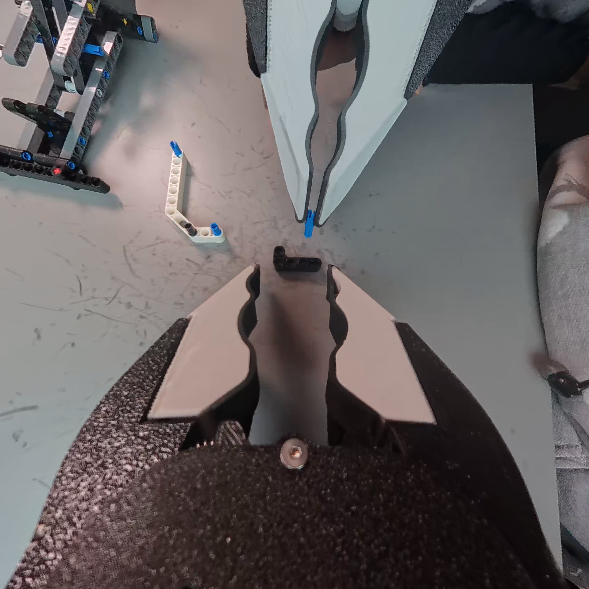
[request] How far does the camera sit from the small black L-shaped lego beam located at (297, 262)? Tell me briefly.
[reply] Estimated at 0.160 m.
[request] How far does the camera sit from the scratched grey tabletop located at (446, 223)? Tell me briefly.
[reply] Estimated at 0.179 m.
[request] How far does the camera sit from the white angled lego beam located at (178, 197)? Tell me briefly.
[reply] Estimated at 0.170 m.
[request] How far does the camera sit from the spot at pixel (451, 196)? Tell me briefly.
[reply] Estimated at 0.184 m.
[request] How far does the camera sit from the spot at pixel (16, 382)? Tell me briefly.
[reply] Estimated at 0.144 m.
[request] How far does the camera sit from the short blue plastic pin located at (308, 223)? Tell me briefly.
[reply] Estimated at 0.137 m.
